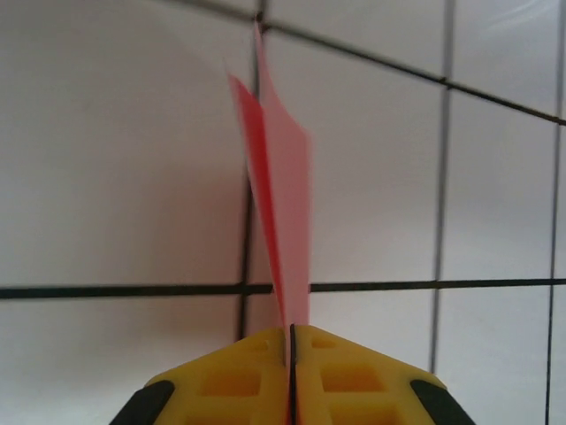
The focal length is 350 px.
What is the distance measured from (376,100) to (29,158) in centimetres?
13.2

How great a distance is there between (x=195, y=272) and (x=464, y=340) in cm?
14.5

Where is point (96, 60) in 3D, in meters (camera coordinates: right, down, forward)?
(-0.058, -0.049, 0.108)

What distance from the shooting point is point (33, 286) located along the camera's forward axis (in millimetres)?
101

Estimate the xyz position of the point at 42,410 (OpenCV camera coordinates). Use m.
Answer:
(-0.071, 0.057, 0.103)

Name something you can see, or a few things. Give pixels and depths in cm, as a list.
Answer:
- paper plane (283,196): 13.7 cm

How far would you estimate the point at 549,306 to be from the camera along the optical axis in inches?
8.39

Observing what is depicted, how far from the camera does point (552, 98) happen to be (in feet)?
0.701

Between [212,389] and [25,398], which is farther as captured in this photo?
[25,398]

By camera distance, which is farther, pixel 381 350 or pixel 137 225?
pixel 381 350

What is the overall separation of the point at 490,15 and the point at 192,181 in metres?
0.187

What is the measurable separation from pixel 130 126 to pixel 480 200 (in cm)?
17.3

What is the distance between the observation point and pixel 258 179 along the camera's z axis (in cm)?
13.2

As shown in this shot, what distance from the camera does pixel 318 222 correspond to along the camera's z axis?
0.468ft

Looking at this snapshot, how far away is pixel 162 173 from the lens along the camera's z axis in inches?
4.60

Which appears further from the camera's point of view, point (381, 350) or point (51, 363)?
point (381, 350)

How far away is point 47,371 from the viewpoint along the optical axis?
0.338 feet

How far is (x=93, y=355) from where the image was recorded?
0.355 ft
